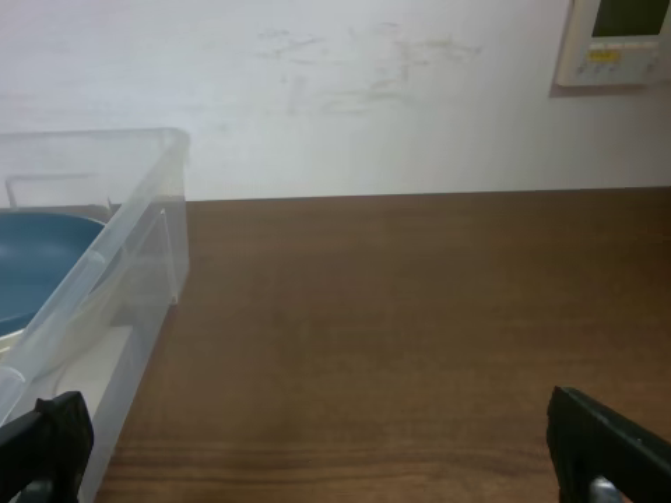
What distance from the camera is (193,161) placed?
0.581 metres

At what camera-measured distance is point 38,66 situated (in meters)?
0.511

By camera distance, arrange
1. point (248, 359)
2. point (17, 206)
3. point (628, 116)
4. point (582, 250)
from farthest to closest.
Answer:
1. point (628, 116)
2. point (582, 250)
3. point (17, 206)
4. point (248, 359)

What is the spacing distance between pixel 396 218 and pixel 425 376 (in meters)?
0.263

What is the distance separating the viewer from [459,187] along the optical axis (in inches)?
24.64

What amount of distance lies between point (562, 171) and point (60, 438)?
2.175ft

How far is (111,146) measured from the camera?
0.408m

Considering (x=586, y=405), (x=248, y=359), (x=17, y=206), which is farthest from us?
(x=17, y=206)

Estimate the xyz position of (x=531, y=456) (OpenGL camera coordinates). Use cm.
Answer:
(11.6, -12.2, -27.6)

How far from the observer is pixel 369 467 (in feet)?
0.878

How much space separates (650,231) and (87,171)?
1.994 ft

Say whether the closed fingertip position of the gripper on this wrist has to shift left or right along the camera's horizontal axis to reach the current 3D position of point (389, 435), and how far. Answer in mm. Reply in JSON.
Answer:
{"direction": "right", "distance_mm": 39}

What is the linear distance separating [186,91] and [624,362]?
51.9 centimetres

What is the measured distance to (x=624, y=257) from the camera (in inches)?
18.90

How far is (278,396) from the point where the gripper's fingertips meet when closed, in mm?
230

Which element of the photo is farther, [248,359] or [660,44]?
[660,44]

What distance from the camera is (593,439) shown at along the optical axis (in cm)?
7.7

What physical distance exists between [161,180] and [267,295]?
0.145m

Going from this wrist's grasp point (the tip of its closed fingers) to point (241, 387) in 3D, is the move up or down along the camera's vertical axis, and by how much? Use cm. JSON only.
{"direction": "down", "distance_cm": 6.2}

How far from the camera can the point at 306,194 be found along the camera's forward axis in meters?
0.616

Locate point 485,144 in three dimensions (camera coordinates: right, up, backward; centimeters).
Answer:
(19.3, 13.8, -59.7)

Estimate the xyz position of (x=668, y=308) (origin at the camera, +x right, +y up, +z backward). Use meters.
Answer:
(0.287, -0.049, -0.407)

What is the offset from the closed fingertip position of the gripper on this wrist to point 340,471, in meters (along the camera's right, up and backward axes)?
(0.009, -0.094, -0.169)

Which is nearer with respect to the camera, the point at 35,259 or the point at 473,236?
the point at 35,259

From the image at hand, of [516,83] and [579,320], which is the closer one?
[579,320]

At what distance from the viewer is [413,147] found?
59.3 centimetres

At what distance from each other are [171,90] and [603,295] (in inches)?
20.19
